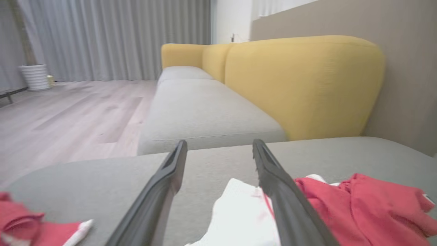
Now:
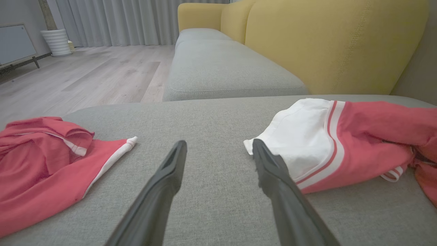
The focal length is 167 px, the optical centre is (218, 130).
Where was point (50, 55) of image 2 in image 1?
[26, 89]
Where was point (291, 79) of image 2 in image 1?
[268, 122]
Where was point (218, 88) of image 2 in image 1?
[196, 135]
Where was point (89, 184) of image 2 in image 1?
out of view
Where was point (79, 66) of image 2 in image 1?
[55, 102]
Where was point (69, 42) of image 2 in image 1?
[49, 77]
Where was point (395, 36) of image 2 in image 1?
[359, 83]
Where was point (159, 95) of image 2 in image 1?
[138, 133]
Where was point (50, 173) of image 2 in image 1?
out of view
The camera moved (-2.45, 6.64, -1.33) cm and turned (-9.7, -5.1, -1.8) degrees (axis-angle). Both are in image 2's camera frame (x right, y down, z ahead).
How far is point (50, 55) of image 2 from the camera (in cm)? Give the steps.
In image 1: (26, 89)
Lens distortion: too large to triangulate
Depth ≈ 246.2 cm
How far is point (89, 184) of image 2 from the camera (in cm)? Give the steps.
In image 1: out of view, so can't triangulate
Depth ≈ 19.2 cm
